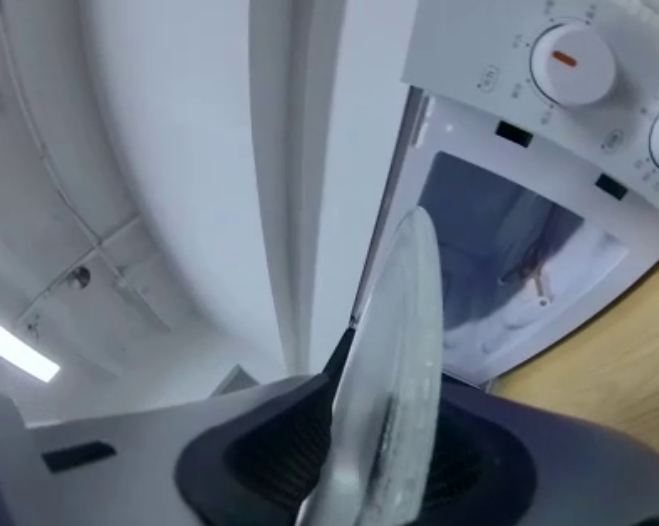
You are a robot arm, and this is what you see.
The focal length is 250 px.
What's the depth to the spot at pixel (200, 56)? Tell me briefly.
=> In this image, the depth of the spot at pixel (200, 56) is roughly 23.0 in.
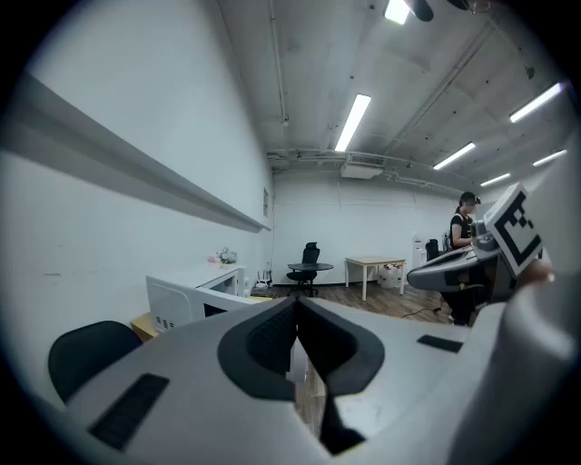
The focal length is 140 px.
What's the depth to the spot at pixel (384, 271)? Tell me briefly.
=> In this image, the depth of the spot at pixel (384, 271) is roughly 118.1 in.
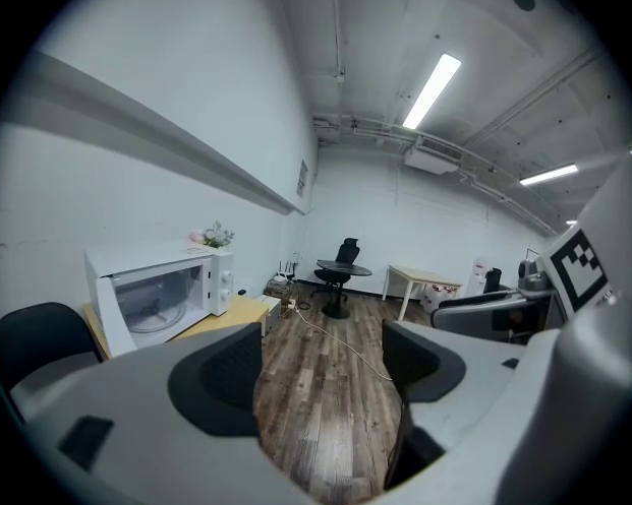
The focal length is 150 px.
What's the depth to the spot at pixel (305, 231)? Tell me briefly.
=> In this image, the depth of the spot at pixel (305, 231) is roughly 121.9 in.
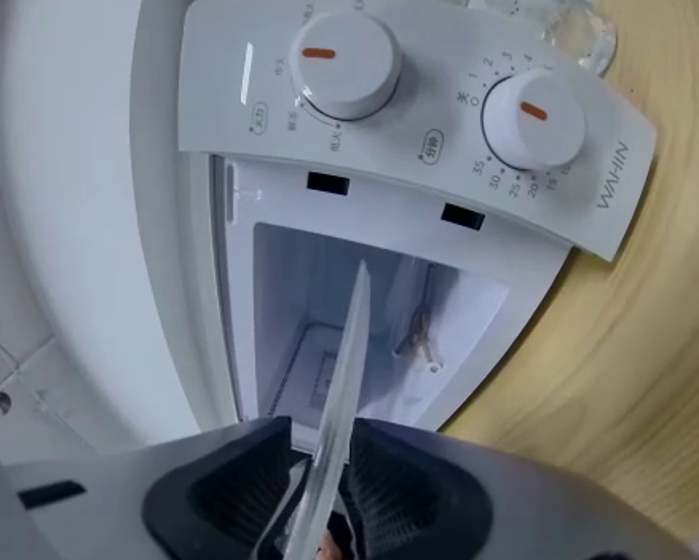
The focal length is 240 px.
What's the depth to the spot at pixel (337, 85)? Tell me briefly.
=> In this image, the depth of the spot at pixel (337, 85) is roughly 2.9 in.
